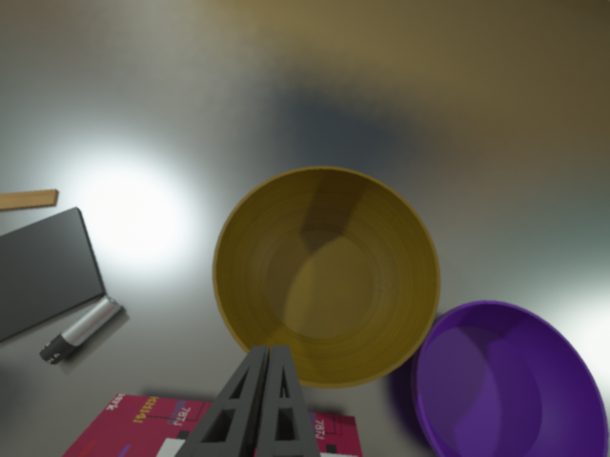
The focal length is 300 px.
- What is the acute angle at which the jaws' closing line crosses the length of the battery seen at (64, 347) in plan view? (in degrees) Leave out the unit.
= 47
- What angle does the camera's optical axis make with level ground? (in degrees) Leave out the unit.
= 66
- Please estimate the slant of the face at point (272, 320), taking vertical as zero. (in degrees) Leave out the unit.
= 44
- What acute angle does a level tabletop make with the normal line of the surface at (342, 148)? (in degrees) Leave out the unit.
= 90
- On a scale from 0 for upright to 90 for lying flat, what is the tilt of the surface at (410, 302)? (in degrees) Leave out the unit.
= 26
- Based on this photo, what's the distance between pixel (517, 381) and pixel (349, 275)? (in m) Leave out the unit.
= 0.137
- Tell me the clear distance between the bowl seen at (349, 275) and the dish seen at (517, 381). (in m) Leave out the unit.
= 0.009
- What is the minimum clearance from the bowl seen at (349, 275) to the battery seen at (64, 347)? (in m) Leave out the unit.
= 0.086
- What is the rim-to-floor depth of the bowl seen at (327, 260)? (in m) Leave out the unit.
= 0.052
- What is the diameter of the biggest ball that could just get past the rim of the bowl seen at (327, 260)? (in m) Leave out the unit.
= 0.137
